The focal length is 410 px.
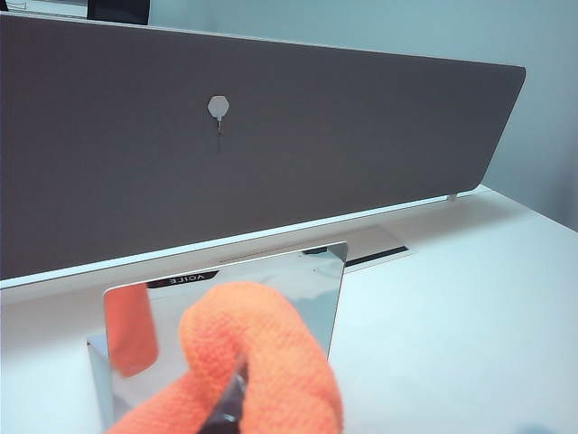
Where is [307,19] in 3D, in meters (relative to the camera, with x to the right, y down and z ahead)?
(0.052, -0.961, 1.995)

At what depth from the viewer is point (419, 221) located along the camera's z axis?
37.07 inches

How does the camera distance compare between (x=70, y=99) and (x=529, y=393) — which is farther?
(x=529, y=393)

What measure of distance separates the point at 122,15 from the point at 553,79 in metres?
2.723

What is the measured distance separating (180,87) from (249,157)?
0.517 ft

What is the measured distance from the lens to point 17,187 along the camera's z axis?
49.1 centimetres

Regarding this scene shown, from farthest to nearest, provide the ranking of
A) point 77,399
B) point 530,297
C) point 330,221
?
point 330,221, point 530,297, point 77,399

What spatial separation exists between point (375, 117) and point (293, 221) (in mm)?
246

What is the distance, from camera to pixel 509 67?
3.014 feet

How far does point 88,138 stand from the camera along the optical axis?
508 mm

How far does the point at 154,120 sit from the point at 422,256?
0.545 m

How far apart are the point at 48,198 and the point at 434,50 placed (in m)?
1.366

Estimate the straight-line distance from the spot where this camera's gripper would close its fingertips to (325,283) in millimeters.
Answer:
268

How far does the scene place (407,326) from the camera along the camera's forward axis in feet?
2.030

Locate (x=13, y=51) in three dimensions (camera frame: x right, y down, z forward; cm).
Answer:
(-29.3, -17.2, 42.2)

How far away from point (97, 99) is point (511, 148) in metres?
1.244

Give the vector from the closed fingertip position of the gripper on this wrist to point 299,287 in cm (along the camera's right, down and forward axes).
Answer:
(1.1, 2.0, 24.7)

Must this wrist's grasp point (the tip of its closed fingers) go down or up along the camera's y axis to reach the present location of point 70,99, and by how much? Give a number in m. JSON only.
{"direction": "up", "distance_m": 0.174}

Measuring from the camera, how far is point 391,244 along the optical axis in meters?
0.824

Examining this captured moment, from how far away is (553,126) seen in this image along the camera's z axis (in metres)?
1.206

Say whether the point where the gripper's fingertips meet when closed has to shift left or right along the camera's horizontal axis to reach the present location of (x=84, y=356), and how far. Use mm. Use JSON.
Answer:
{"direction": "left", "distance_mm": 240}

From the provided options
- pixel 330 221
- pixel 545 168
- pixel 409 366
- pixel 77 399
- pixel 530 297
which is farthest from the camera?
pixel 545 168

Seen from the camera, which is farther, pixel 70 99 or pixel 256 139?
pixel 256 139

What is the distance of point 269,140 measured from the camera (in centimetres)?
65.8

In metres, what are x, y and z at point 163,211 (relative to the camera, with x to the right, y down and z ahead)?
(-0.201, -0.010, 0.616)

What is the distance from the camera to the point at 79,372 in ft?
1.525

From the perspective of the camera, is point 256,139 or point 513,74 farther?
point 513,74
